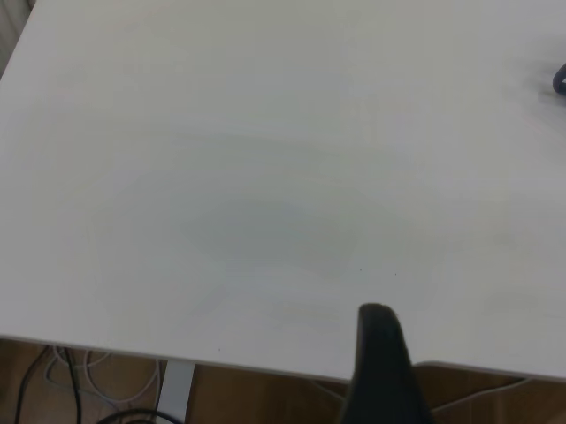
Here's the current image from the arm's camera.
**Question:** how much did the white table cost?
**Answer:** can't tell from the photo

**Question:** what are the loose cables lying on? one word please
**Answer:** floor

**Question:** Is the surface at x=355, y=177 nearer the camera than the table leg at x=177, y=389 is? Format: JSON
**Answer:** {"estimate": true}

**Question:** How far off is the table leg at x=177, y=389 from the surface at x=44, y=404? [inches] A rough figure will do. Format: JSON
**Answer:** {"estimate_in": 13}

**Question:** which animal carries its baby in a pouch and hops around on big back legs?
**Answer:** that's a kangaroo.

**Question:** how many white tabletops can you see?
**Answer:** there's just one white tabletop.

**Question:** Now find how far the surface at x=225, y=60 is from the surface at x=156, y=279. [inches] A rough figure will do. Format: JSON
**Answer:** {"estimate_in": 10}

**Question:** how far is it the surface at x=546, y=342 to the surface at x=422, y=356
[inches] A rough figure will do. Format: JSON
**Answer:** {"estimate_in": 4}

